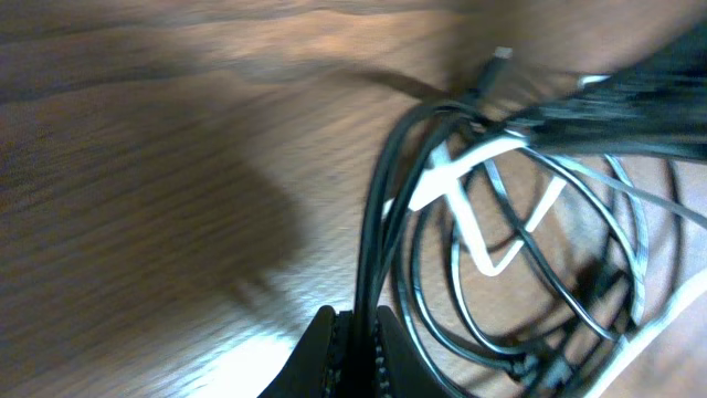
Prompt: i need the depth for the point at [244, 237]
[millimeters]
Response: About 116 mm from the camera.

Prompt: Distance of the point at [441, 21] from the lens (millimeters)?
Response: 150 mm from the camera.

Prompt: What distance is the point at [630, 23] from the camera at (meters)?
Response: Somewhere near 0.206 m.

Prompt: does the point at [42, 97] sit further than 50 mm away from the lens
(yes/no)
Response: yes

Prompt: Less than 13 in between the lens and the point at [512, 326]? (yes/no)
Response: yes

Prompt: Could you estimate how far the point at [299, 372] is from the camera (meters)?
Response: Somewhere near 0.061 m.

